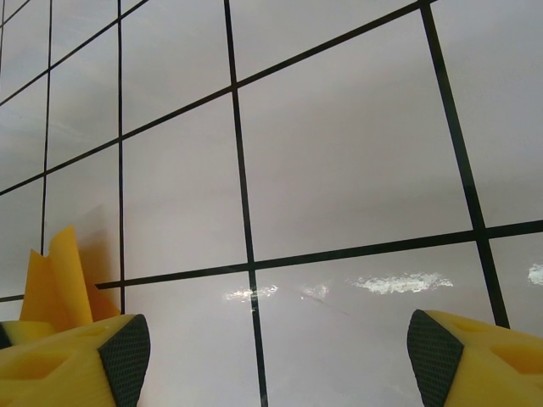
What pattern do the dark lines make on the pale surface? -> The dark lines form a grid across the pale surface.
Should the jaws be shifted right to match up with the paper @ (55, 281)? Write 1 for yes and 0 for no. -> 0
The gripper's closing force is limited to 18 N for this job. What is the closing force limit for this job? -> 18 N
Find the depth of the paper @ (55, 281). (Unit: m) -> about 0.233m
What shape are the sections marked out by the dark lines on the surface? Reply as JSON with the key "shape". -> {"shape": "square"}
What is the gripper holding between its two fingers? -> Nothing between the fingers
